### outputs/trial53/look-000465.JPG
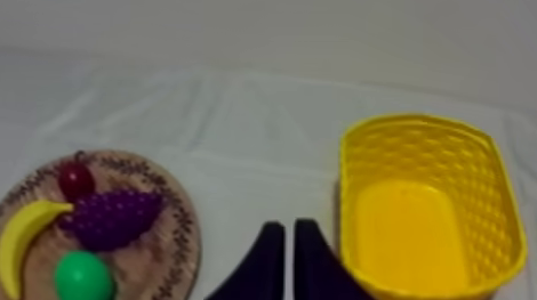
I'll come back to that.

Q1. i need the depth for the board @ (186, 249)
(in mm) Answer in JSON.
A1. {"result_mm": 474}

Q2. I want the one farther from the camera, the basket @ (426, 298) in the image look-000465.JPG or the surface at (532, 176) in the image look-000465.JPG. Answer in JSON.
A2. {"result": "surface at (532, 176) in the image look-000465.JPG"}

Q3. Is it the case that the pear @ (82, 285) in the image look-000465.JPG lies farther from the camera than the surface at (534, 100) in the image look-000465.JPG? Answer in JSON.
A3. {"result": false}

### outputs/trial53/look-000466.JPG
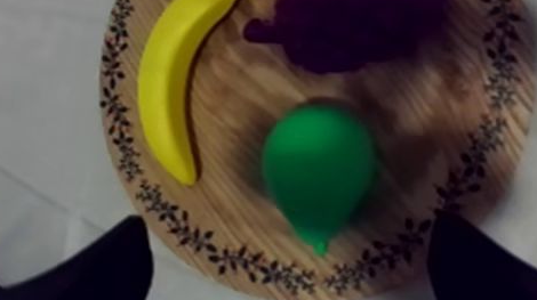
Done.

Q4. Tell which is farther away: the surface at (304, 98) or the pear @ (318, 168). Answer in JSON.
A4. {"result": "surface at (304, 98)"}

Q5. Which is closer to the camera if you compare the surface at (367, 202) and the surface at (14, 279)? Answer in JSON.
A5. {"result": "surface at (367, 202)"}

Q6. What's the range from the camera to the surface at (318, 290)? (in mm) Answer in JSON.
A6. {"result_mm": 273}

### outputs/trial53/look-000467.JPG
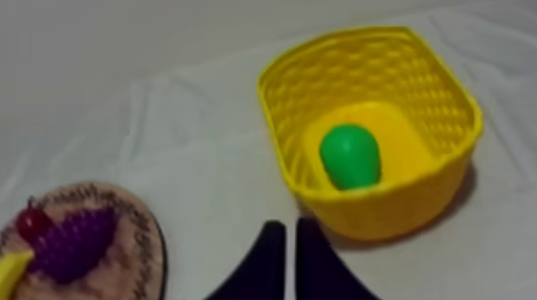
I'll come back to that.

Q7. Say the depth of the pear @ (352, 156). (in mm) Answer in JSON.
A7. {"result_mm": 409}

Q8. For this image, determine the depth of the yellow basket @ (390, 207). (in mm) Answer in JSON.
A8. {"result_mm": 342}

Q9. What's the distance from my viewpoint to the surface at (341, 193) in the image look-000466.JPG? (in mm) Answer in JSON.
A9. {"result_mm": 229}

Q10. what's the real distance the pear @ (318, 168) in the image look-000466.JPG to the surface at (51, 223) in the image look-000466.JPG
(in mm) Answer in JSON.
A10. {"result_mm": 284}

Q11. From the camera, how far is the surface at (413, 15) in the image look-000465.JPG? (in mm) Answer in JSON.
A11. {"result_mm": 570}

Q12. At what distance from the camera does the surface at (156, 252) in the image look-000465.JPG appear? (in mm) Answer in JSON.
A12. {"result_mm": 479}

